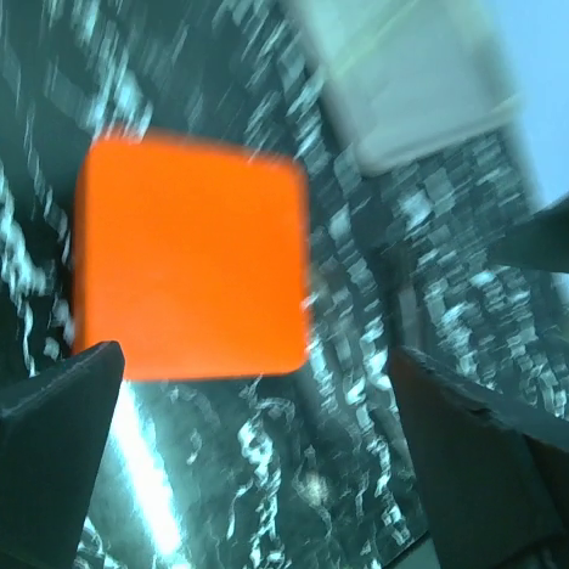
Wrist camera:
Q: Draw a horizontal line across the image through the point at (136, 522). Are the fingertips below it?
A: No.
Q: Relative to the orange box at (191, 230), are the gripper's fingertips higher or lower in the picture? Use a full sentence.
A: The gripper's fingertips are lower in the picture.
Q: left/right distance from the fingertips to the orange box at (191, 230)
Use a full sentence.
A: The horizontal offset in the image from the tool tip to the orange box at (191, 230) is 5.4 centimetres left.
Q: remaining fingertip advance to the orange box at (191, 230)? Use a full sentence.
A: The gripper's remaining advance to be level with the orange box at (191, 230) is 19.6 centimetres.
